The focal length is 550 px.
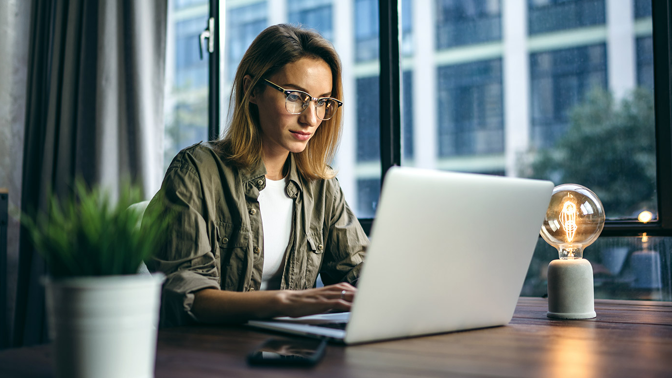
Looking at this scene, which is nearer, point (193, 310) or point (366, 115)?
point (193, 310)

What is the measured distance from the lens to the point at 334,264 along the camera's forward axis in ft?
4.80

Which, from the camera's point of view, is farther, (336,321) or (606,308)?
(606,308)

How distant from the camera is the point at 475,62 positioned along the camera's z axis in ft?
7.38

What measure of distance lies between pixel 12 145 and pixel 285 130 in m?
1.73

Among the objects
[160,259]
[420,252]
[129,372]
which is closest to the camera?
[129,372]

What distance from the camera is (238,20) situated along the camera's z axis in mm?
2750

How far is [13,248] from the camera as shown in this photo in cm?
246

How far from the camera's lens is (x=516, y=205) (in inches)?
35.3

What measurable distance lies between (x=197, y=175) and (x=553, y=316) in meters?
0.80

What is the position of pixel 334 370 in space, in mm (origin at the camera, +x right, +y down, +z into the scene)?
(-2, 206, 625)

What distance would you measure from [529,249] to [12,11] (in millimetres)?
2560

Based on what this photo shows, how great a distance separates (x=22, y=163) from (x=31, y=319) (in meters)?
0.71

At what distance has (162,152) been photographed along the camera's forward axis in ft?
8.17

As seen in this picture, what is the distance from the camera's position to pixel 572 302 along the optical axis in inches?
41.7

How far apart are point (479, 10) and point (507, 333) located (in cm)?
168

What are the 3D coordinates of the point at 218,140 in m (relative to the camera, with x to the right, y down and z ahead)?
(-0.31, -0.13, 1.47)

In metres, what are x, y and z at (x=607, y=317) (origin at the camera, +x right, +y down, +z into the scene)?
(0.53, 0.25, 1.08)

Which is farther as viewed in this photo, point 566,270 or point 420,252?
point 566,270

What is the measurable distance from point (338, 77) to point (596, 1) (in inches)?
43.7

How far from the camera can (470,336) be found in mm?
858

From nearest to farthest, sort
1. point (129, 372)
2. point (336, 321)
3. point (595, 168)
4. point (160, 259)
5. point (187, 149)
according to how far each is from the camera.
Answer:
point (129, 372)
point (336, 321)
point (160, 259)
point (187, 149)
point (595, 168)

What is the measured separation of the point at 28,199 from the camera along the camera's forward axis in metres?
2.53
